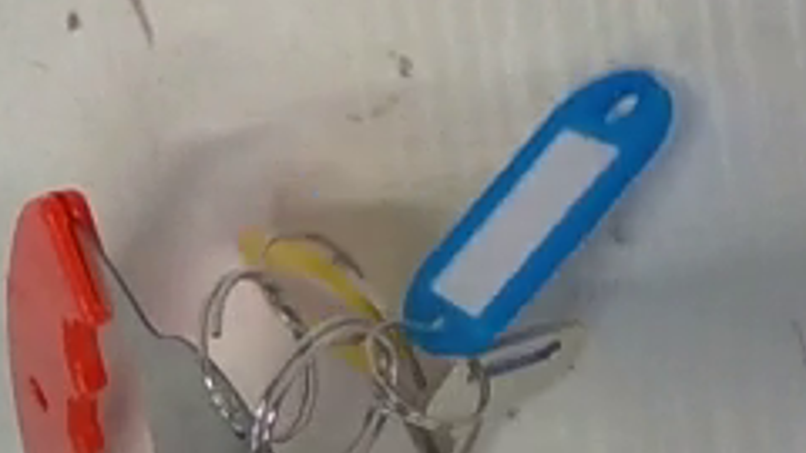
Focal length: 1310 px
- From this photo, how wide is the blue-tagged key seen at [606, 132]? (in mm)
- About 16 millimeters.
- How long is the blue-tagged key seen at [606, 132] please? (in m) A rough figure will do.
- About 0.05 meters, I think.
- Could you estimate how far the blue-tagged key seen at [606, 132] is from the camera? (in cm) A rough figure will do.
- The camera is 18 centimeters from the blue-tagged key seen at [606, 132].
